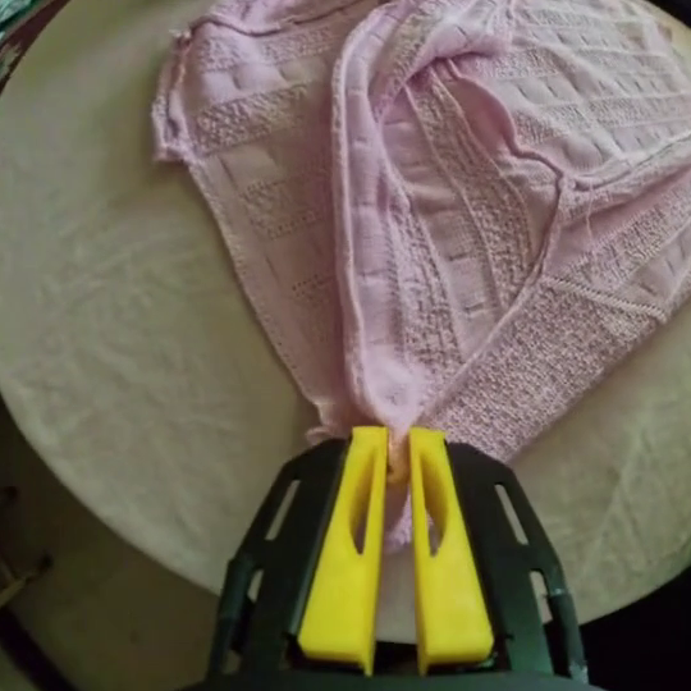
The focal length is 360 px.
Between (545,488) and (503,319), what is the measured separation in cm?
10.6

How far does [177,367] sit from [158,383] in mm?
14

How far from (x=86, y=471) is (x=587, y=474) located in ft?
1.027

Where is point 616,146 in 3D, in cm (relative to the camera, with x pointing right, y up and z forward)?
(18.8, 16.3, 20.3)

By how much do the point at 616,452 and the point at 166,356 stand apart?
0.925ft

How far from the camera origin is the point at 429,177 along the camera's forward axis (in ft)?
0.631

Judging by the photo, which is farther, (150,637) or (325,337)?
(150,637)

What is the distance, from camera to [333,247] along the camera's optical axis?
19.0cm

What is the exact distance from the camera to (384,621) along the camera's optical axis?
0.171 m

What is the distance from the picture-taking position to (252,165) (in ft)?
0.636

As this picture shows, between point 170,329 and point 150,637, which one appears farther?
point 150,637

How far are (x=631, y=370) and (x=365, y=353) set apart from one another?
7.08 inches

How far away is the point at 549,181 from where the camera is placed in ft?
0.628

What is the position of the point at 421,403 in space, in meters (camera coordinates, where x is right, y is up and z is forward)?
(0.040, -0.030, 0.184)

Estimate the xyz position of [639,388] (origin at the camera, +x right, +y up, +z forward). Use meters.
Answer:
(0.198, -0.018, 0.191)

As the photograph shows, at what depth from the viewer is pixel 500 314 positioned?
0.193m

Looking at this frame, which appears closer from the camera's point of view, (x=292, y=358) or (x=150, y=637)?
(x=292, y=358)

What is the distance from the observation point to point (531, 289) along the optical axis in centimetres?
18.7

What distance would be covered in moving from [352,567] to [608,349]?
0.673 feet

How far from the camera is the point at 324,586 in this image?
0.207 ft

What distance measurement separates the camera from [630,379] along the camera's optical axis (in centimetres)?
19.2
